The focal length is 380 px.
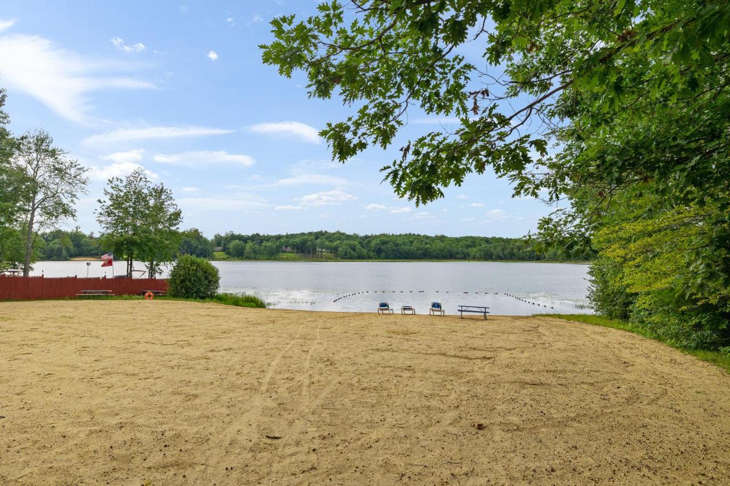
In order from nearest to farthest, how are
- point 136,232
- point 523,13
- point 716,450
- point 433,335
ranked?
point 523,13 < point 716,450 < point 433,335 < point 136,232

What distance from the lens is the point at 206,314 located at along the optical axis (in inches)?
606

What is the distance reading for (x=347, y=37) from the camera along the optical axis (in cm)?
453

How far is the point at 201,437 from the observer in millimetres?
4727

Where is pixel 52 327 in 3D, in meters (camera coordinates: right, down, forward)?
(-9.76, 2.63, 11.86)

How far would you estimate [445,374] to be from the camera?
7.44 metres

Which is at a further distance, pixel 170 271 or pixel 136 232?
pixel 136 232

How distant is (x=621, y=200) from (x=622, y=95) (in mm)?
4785

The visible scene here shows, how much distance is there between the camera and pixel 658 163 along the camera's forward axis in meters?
4.66

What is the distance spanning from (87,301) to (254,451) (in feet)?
66.0

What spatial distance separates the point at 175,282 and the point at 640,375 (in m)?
22.3

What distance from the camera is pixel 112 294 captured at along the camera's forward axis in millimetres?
23469

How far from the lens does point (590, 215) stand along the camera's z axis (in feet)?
17.7

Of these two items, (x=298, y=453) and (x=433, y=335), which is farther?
(x=433, y=335)

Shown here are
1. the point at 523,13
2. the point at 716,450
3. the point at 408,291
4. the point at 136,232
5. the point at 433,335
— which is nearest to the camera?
the point at 523,13

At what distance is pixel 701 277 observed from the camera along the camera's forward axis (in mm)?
4848

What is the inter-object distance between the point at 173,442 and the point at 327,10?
5.36 m

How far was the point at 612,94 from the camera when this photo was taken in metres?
3.70

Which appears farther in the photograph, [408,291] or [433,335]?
[408,291]

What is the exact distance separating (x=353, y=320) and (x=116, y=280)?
58.9 ft

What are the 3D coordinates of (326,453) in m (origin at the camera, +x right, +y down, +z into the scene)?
(-0.44, 2.43, 4.39)

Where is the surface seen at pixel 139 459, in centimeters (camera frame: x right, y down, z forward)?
(-250, 240, 421)

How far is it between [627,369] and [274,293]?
29.0m
